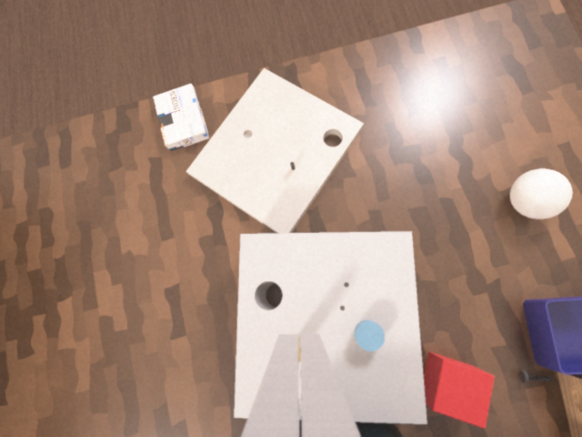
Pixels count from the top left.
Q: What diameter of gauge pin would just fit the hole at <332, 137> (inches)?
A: 1.0 inches
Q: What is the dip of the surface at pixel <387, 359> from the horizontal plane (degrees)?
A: 0 degrees
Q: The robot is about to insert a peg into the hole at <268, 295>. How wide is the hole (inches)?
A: 1.1 inches
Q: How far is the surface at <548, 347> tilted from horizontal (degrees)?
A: 90 degrees
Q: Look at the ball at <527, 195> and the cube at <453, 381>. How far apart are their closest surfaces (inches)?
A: 7.0 inches
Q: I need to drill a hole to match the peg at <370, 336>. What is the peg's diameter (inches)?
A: 1.0 inches
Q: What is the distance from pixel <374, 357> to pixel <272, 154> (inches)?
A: 10.5 inches
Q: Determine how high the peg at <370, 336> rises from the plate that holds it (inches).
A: 0.7 inches
